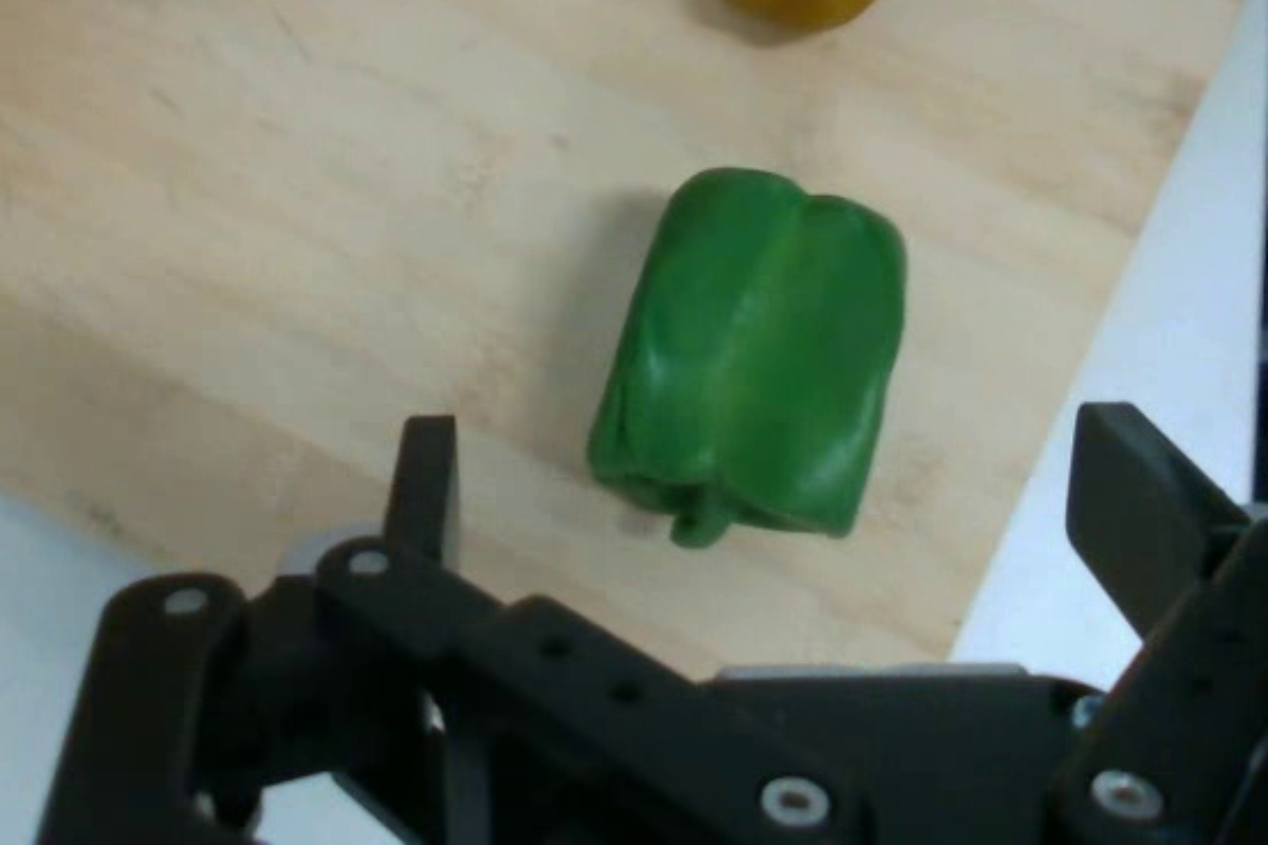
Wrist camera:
The object referred to as the blocky green bell pepper is roughly 8.7 cm long.
The depth at the blocky green bell pepper is 30.3 cm.
A grasp on the blocky green bell pepper requires a jaw opening of about 5.9 cm.
